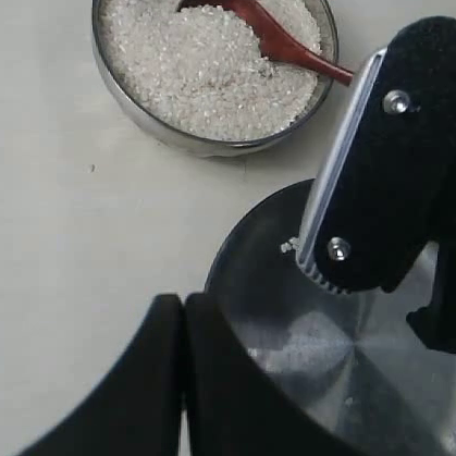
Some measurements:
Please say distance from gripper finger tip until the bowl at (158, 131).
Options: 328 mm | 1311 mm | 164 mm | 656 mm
164 mm
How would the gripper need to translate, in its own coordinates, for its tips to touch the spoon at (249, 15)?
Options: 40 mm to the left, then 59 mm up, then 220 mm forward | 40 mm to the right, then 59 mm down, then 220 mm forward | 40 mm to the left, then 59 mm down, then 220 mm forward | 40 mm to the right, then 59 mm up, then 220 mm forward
40 mm to the right, then 59 mm up, then 220 mm forward
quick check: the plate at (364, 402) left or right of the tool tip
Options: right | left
right
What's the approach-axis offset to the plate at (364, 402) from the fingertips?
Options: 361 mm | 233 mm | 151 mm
151 mm
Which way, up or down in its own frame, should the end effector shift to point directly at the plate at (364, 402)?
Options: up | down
down
